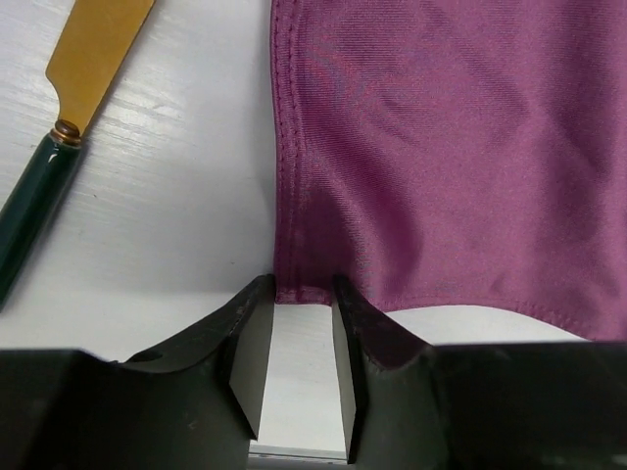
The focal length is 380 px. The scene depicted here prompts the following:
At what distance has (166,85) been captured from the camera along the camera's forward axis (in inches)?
4.28

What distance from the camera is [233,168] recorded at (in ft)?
0.408

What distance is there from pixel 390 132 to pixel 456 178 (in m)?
0.032

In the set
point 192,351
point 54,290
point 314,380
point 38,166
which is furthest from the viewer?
point 314,380

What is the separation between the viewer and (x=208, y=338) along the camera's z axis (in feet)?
0.309

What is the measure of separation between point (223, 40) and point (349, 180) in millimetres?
56

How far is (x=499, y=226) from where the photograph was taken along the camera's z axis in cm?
15.0

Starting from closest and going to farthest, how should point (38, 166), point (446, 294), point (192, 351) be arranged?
1. point (192, 351)
2. point (38, 166)
3. point (446, 294)

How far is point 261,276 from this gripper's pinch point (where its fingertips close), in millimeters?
16

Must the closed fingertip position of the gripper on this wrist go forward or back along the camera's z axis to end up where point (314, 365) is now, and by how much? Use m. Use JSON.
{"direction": "forward", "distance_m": 0.030}

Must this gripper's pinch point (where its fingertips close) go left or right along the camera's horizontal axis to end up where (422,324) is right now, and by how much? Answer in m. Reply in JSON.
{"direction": "right", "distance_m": 0.032}

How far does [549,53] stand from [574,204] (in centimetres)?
5.9

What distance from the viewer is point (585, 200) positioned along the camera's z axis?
0.145 metres

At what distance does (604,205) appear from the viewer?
0.145 meters

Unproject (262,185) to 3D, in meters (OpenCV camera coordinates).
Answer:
(-0.018, -0.018, 0.129)

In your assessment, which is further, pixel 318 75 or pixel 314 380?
pixel 314 380

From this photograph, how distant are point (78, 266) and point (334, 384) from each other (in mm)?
124

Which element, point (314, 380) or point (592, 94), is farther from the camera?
point (314, 380)

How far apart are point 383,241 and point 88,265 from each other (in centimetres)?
10.6

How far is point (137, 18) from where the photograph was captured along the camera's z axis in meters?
0.098

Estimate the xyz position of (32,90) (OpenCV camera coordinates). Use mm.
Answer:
(-78, -41, 104)

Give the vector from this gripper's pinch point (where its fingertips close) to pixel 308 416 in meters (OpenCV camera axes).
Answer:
(0.002, 0.076, 0.050)

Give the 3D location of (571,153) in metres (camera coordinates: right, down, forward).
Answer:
(0.091, -0.031, 0.136)

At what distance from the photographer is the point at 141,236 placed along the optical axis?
132 millimetres

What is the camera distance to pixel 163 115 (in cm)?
11.3

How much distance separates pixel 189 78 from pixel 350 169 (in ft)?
0.182
